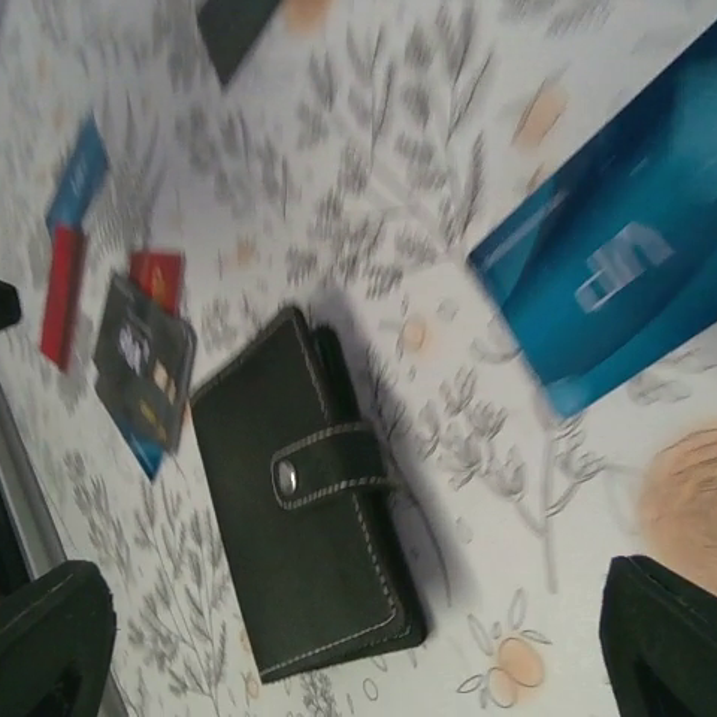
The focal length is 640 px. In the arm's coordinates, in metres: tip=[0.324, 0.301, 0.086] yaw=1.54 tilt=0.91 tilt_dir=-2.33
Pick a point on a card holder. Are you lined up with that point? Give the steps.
Card holder: at (302, 486)
Where the gripper would land if lowered vertically: (597, 533)
Error right in the picture ≈ -0.083 m
Error up in the picture ≈ 0.008 m
Picture right, in the arm's axes = (cos(yaw), sin(yaw)) = (cos(1.54), sin(1.54)) = (0.031, 1.000)
Picture up, in the arm's axes = (-sin(yaw), cos(yaw)) = (-1.000, 0.031)
Move = error right × picture right + error up × picture up = -0.083 × (0.031, 1.000) + 0.008 × (-1.000, 0.031) = (-0.011, -0.083) m
Goal = tip + move = (0.324, 0.301) + (-0.011, -0.083) = (0.313, 0.218) m
Distance to move = √((-0.011)² + (-0.083)²) = 0.084 m
Lined up (within 0.02 m)? 0.084 ≥ 0.02, so no
